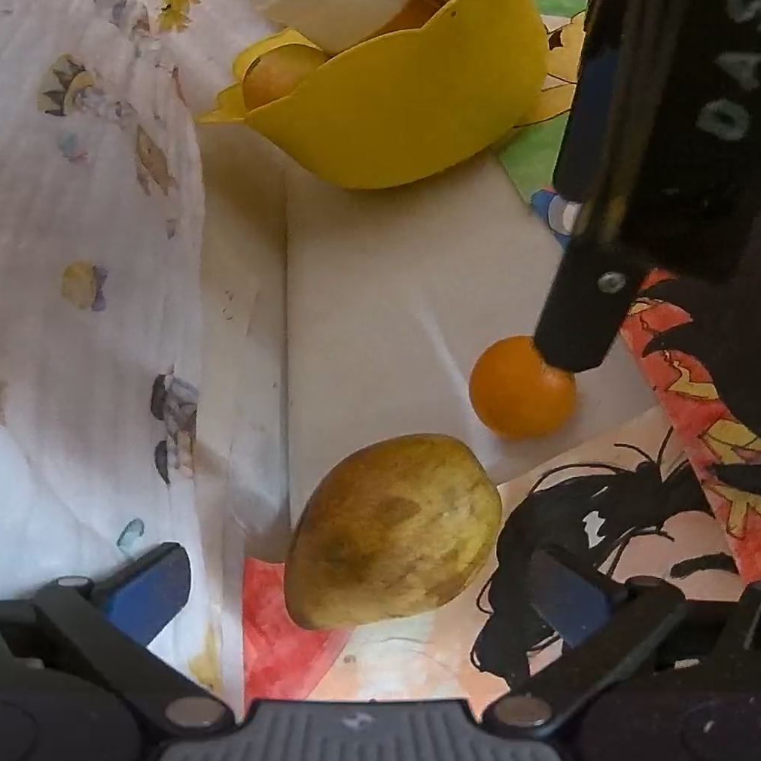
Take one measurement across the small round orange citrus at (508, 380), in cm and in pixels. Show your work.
Real size: about 3.5 cm
Edges: (481, 354), (559, 429)
Apparent size = sqrt((559 - 481)^2 + (429 - 354)^2) = 108 px
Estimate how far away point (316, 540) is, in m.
0.143
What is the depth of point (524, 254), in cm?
22.7
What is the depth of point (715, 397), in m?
0.149
